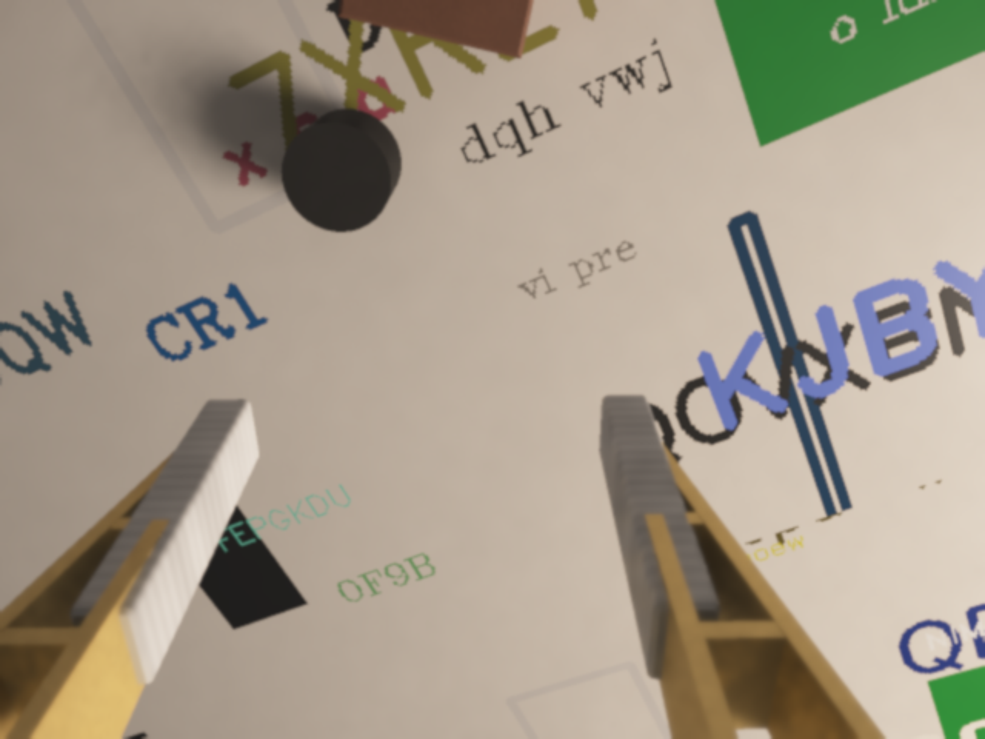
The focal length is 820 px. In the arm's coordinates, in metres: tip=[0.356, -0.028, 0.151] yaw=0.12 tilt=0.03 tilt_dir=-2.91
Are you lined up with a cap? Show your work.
Cap: at (342, 170)
Spot straight below the gripper: (471, 205)
Error right in the picture ~ -0.031 m
Error up in the picture ~ 0.014 m
Picture right, in the arm's axes = (cos(yaw), sin(yaw)) = (cos(0.12), sin(0.12)) = (0.993, 0.120)
Picture up, in the arm's axes = (-sin(yaw), cos(yaw)) = (-0.120, 0.993)
Move = error right * picture right + error up * picture up = -0.031 * (0.993, 0.120) + 0.014 * (-0.120, 0.993) = (-0.032, 0.010) m
Goal = tip + move = (0.356, -0.028) + (-0.032, 0.010) = (0.324, -0.018) m
Length of the move = sqrt((-0.032)**2 + 0.010**2) = 0.034 m
Lined up (within 0.02 m)? 0.034 >= 0.02, so no
